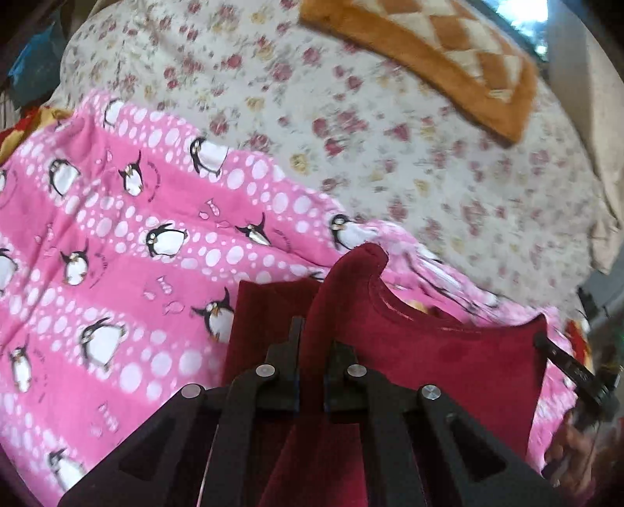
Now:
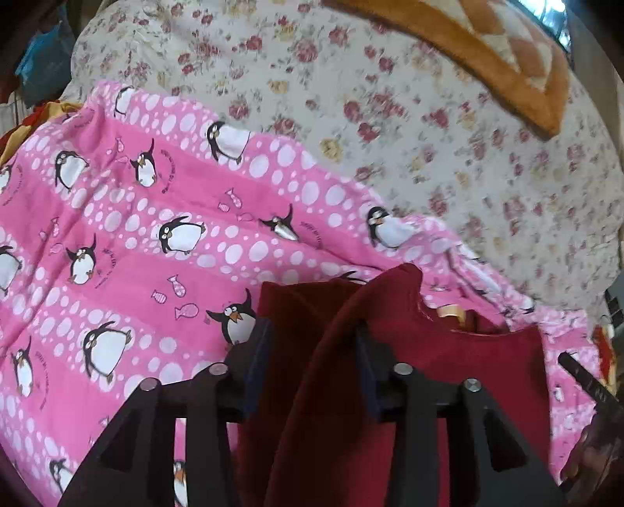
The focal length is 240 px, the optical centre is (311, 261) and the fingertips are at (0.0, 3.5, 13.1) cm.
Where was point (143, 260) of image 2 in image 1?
[132, 263]
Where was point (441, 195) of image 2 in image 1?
[401, 202]
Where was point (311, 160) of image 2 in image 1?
[282, 173]
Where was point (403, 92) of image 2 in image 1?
[367, 109]
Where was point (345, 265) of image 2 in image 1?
[312, 266]
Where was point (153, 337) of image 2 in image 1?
[145, 330]
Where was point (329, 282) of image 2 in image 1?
[298, 282]
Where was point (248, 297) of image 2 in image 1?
[226, 295]
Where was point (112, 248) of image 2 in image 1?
[103, 252]
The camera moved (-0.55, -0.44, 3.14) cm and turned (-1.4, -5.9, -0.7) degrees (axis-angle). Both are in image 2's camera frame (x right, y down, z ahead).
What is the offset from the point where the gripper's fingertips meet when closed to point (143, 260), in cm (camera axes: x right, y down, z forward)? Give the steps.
In image 1: (132, 263)
Lens distortion: too large to triangulate
Estimated depth ≈ 19.2 cm
Right of the camera ≈ -16.4 cm
Down from the camera ≈ -0.1 cm
From the fingertips = (right, down, depth) - fingertips = (-16.4, -0.1, 19.2) - (0.0, 3.5, 13.1) = (-16.4, -3.6, 6.1) cm
Between the fingers? no
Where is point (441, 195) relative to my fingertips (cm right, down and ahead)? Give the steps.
In image 1: (401, 202)
Lens distortion: too large to triangulate
Estimated depth ≈ 24.8 cm
Right of the camera ≈ 15.3 cm
Down from the camera ≈ -7.8 cm
From the fingertips = (right, down, depth) - fingertips = (15.3, -7.8, 24.8) - (0.0, 3.5, 13.1) = (15.3, -11.3, 11.7) cm
Between the fingers? no
